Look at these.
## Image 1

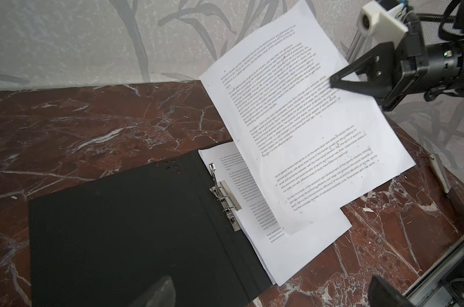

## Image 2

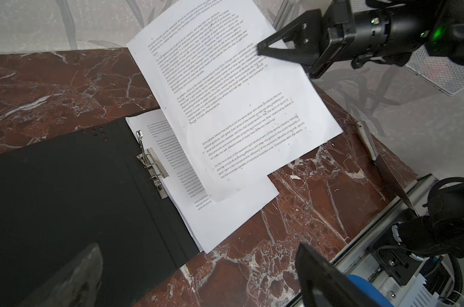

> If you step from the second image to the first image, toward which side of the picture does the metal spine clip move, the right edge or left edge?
right edge
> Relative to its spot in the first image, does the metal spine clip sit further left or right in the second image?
left
